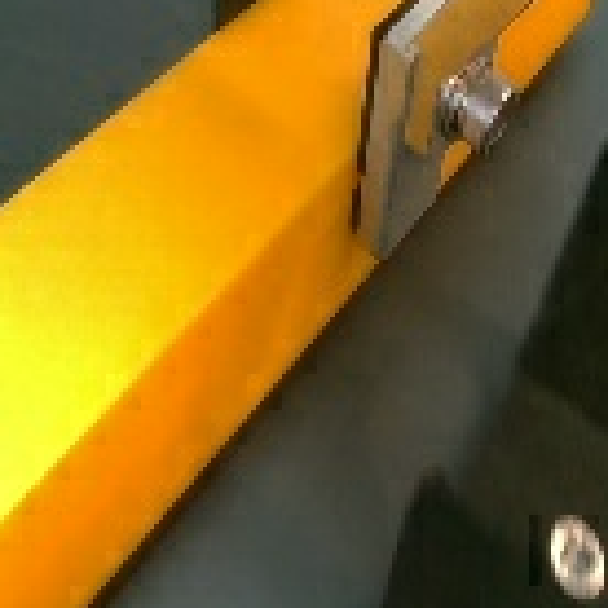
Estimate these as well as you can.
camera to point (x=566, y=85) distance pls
Roughly 0.205 metres from the viewpoint.
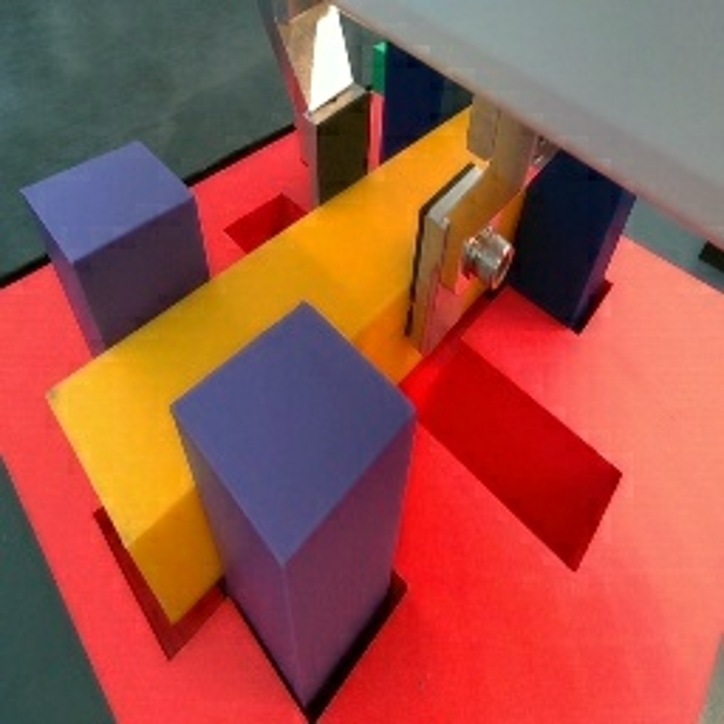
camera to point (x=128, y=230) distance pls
Roughly 0.099 metres from the viewpoint.
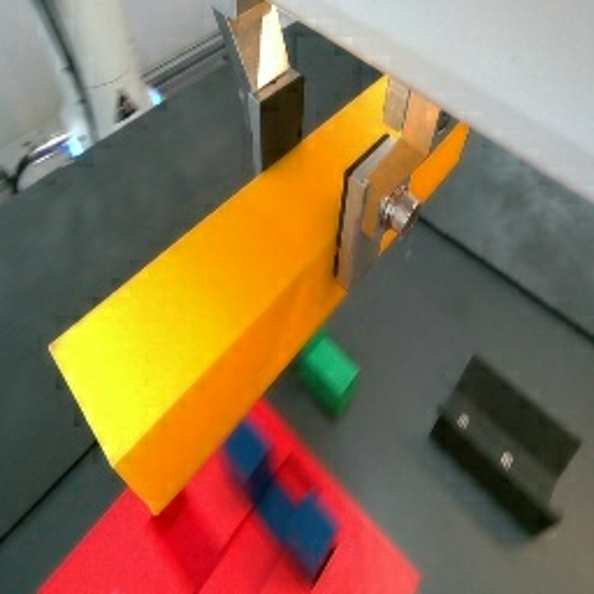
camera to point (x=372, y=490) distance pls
Roughly 0.385 metres from the viewpoint.
